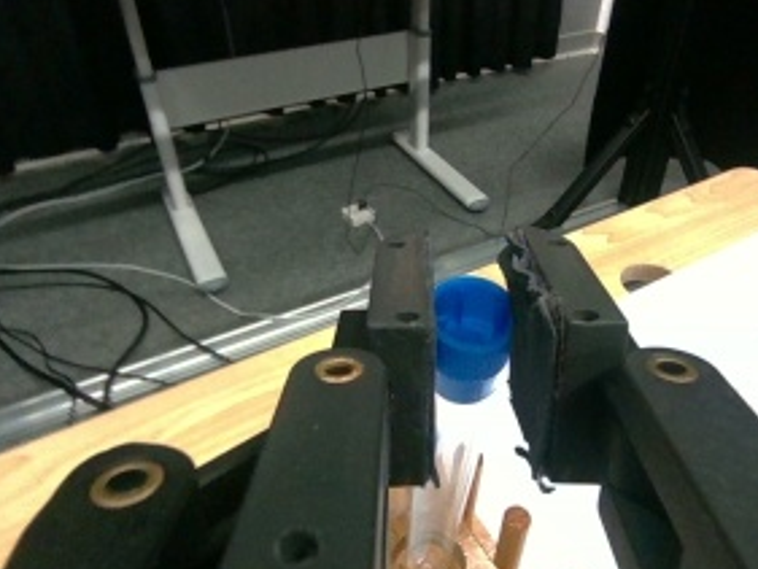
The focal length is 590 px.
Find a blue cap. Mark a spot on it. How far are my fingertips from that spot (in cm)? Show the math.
Where the fingertips would meet: pixel (465, 298), depth ≈ 11.4 cm
Blue cap: pixel (473, 303), depth ≈ 9.3 cm
Ahead = object depth - fingertip depth = 9.3 - 11.4 = -2.1 cm
Right of the fingertips ≈ 0.0 cm
Down from the fingertips ≈ -0.1 cm
Distance = √(ahead² + right² + down²) = √((-2.1)² + 0.0² + (-0.1)²) = 2.1 cm
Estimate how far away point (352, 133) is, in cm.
205.1
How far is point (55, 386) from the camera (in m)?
1.138
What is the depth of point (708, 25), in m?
1.318
